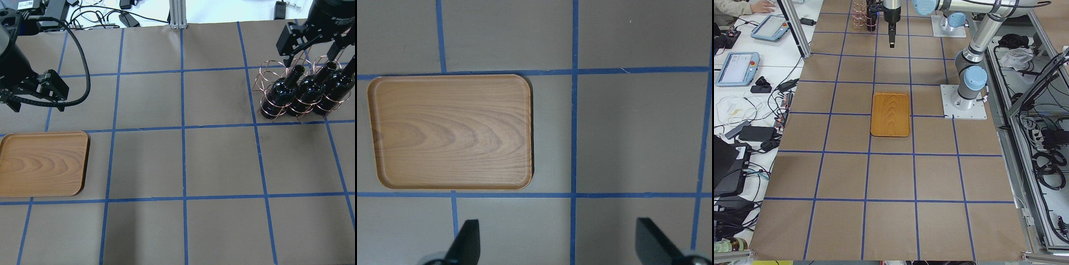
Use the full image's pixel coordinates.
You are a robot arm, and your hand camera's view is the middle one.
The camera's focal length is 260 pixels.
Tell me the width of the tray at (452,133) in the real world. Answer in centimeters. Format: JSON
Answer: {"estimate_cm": 22.6}
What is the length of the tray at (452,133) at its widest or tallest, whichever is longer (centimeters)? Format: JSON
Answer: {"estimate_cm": 31.6}
